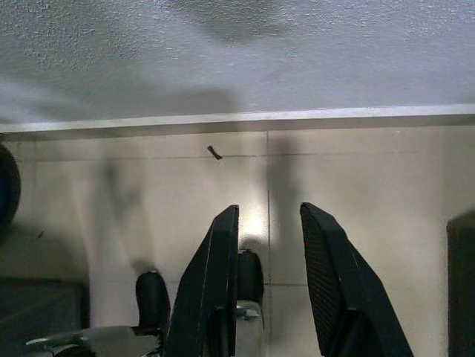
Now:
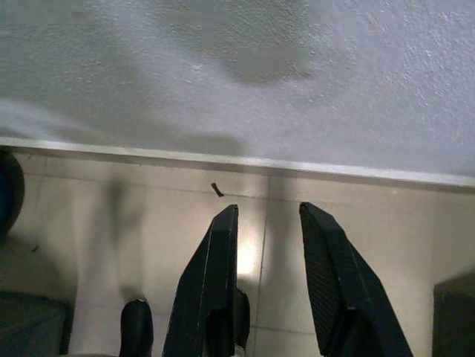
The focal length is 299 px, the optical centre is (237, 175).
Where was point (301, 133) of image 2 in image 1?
[292, 72]
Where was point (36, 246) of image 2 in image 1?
[41, 232]
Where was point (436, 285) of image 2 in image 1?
[448, 221]
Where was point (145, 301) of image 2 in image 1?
[156, 272]
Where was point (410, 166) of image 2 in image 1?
[413, 99]
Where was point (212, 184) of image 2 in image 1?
[208, 147]
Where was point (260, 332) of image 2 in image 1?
[274, 288]
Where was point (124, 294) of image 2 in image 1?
[135, 267]
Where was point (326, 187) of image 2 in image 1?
[326, 136]
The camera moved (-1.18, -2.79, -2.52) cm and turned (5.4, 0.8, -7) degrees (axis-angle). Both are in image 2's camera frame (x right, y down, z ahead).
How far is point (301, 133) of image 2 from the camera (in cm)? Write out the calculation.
In image 1: (292, 72)
Lens distortion: small
Corrected for the turn = (292, 72) rotated by (-5.4, -0.8, 7) degrees = (296, 110)
Disparity in y = 110 - 133 = -23 px
Pixels from centre = 110 - 175 = -65 px
Depth = (focal length × move down - pixels from centre × move ahead) / disparity = (299 × (-2.79) - (-65) × (-2.52)) / (-23) = (-834.21 - 163.8) / (-23) = -998.01 / (-23) = 43.4 cm
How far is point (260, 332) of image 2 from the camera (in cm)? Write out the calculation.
In image 1: (274, 288)
Lens distortion: small
Corrected for the turn = (274, 288) rotated by (-5.4, -0.8, 7) degrees = (255, 325)
Disparity in y = 325 - 332 = -7 px, too small to triangulate
Depth ≈ 67.3 cm
